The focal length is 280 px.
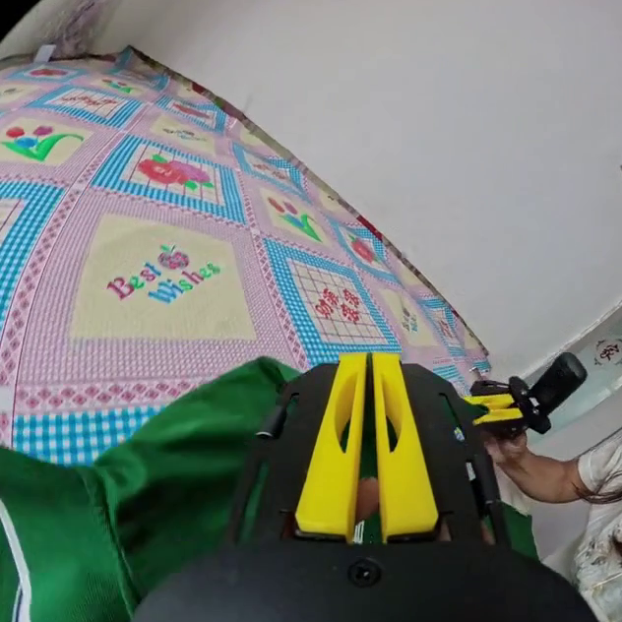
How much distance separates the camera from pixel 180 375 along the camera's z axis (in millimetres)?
217

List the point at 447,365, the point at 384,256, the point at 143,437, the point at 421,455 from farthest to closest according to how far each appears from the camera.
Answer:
the point at 384,256
the point at 447,365
the point at 143,437
the point at 421,455

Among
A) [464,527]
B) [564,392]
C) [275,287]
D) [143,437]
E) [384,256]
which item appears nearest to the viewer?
[464,527]

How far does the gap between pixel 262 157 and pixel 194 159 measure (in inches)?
15.27

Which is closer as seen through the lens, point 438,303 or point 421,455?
point 421,455

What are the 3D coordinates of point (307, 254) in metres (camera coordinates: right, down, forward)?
(-0.009, -0.109, 0.538)

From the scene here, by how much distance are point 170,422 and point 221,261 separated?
23.7 cm

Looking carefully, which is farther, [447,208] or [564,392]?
[447,208]

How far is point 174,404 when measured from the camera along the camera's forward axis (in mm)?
181

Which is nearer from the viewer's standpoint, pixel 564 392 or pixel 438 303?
pixel 564 392

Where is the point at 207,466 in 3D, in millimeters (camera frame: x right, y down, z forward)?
(-72, 95, 158)

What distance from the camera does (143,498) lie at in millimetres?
116

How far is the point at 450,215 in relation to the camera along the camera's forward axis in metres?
0.861

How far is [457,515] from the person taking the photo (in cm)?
4.9

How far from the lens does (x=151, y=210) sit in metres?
0.338

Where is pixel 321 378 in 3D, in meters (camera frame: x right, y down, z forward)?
(0.003, 0.025, 0.104)

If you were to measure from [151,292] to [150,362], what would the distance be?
0.078m

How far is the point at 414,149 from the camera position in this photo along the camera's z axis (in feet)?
2.625

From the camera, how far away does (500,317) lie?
0.964 meters

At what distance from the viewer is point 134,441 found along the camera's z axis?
0.137m

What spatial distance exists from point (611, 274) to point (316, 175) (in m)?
1.271

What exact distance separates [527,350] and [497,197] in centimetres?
70.3

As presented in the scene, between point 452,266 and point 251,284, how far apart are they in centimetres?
84.0
